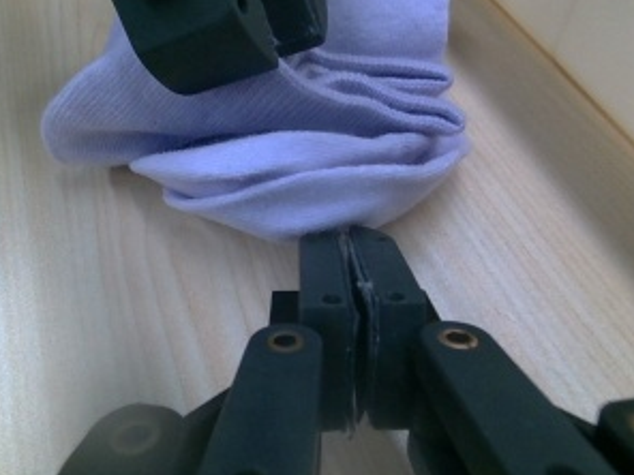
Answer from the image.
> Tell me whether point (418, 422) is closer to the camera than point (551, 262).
yes
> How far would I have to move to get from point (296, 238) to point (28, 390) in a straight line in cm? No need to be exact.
7 cm or so.
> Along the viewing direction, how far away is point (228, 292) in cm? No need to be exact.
Around 12 cm.
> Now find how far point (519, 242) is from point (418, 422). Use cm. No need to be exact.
Just about 7 cm.
